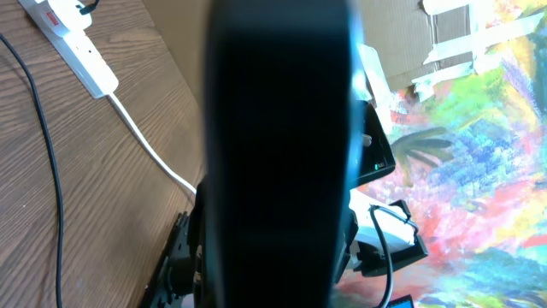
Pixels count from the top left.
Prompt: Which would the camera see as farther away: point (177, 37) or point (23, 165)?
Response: point (177, 37)

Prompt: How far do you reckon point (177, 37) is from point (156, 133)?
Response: around 0.359 meters

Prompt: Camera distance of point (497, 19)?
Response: around 0.794 meters

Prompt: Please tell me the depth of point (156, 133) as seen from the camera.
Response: around 0.628 meters

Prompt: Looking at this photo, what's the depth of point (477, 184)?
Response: around 1.116 meters

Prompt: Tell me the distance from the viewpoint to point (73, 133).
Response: around 0.418 meters

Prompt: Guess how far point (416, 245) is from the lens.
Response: around 0.427 meters

